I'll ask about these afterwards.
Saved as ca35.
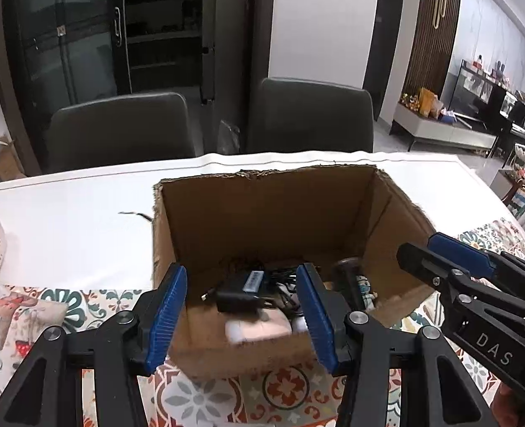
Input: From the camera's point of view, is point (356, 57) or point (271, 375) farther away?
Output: Point (356, 57) is further away.
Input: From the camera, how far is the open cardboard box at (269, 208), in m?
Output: About 0.263 metres from the camera.
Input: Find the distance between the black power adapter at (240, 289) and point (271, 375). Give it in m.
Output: I get 0.105 metres.
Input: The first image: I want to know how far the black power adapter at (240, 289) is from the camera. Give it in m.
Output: Roughly 0.232 metres from the viewpoint.
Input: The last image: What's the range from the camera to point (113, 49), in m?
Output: Somewhere near 0.930 metres.
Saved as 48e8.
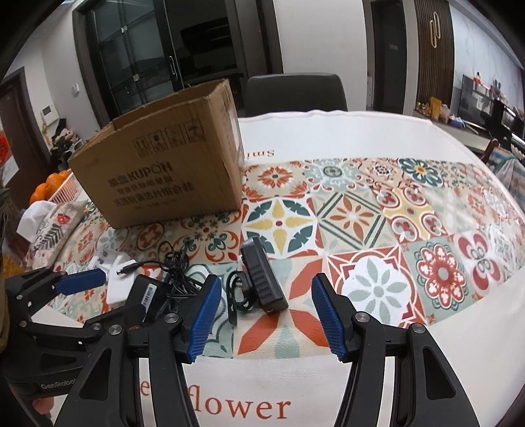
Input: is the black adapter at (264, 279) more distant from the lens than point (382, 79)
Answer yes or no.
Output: No.
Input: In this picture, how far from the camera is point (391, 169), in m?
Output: 0.286 metres, roughly.
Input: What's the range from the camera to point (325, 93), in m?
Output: Roughly 0.595 metres from the viewpoint.
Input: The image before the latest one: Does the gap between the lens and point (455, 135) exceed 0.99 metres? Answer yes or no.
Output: Yes.
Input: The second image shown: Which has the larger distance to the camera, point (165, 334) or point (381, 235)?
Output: I think point (381, 235).
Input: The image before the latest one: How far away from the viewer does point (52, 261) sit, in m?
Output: Its depth is about 0.287 metres.
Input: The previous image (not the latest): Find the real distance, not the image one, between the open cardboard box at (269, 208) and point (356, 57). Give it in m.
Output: It's about 1.363 metres.
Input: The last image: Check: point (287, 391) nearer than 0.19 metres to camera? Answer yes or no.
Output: Yes.
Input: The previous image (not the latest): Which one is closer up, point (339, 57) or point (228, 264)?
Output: Going with point (228, 264).
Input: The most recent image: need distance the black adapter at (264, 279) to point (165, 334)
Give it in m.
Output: Around 0.105 metres, point to point.
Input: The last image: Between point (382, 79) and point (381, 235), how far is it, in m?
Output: Just about 3.509 metres.
